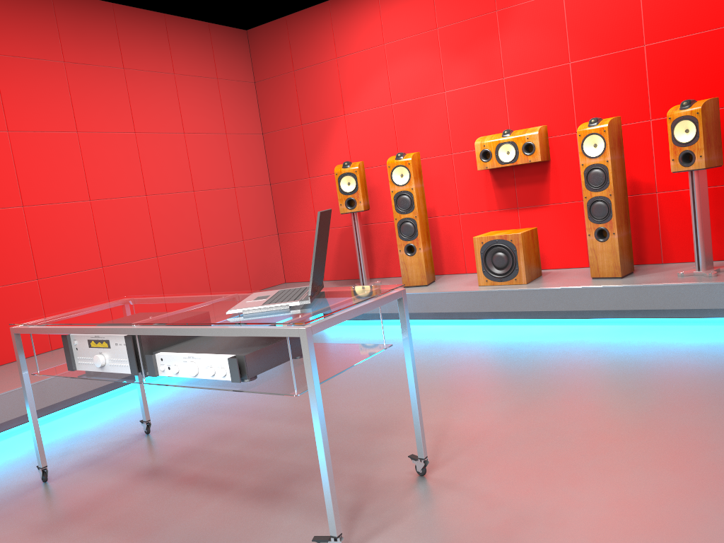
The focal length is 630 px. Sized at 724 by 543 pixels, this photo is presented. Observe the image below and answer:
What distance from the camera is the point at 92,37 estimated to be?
4.71 metres

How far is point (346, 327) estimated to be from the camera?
498 centimetres

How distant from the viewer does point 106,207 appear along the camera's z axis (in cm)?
473

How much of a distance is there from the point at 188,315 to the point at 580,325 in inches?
109

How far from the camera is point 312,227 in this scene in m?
6.06

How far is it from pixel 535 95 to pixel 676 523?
362 centimetres

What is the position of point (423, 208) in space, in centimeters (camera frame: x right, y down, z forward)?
(49, -49, 494)

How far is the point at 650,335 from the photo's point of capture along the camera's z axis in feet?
11.7

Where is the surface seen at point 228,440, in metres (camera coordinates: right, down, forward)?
(-0.60, 0.77, 2.83)

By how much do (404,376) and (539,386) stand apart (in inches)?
30.4

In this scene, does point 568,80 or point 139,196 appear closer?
point 568,80

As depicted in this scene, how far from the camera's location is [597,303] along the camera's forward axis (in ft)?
12.9

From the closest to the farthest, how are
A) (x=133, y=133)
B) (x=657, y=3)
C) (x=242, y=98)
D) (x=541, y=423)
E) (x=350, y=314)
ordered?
1. (x=350, y=314)
2. (x=541, y=423)
3. (x=657, y=3)
4. (x=133, y=133)
5. (x=242, y=98)

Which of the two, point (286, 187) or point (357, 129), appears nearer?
point (357, 129)

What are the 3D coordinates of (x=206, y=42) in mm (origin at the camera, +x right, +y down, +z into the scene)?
(-1403, -2065, 5644)

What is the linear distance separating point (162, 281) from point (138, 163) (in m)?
0.96

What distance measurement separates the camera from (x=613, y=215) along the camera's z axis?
4026 millimetres

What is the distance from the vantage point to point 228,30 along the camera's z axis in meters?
5.88

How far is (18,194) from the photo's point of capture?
13.7 ft

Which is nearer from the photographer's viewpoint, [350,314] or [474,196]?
[350,314]

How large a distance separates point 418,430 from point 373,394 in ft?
3.44

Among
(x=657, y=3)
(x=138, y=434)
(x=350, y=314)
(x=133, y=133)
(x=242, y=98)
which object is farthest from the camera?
(x=242, y=98)

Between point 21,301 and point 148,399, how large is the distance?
1.24 metres
